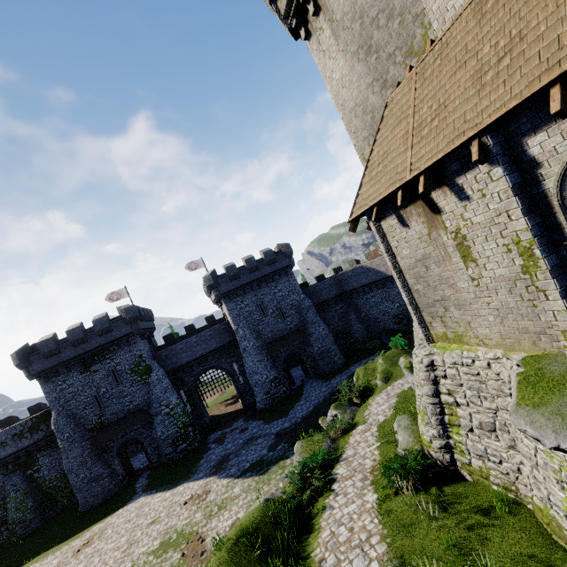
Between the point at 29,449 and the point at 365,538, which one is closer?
the point at 365,538

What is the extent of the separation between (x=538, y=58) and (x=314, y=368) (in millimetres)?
34604

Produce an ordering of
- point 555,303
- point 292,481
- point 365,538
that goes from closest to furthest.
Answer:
1. point 555,303
2. point 365,538
3. point 292,481

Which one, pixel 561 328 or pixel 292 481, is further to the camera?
pixel 292 481

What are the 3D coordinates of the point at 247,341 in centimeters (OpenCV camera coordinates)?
(-429, 694, 3391)

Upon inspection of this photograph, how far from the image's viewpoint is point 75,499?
3044 cm

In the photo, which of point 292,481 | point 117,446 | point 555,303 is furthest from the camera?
point 117,446

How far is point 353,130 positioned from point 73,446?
36.6 m

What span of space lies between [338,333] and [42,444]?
36.2 metres

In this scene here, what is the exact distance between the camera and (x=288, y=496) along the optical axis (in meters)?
12.9

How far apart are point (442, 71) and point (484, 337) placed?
765 centimetres

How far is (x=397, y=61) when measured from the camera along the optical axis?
10.8m

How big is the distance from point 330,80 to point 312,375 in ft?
101

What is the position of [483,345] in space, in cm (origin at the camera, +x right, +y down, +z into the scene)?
(620, 191, 880)

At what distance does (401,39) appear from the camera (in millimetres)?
10336

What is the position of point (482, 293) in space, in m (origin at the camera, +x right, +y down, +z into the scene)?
(5.71, 0.29, 8.14)

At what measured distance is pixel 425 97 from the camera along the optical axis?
8.07 m

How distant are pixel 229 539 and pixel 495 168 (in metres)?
14.6

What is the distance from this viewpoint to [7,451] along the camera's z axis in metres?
29.1

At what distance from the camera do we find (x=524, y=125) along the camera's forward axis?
579cm

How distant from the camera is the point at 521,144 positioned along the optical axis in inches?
235

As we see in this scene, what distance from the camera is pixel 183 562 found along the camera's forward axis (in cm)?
1564

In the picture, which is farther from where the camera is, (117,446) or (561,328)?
(117,446)
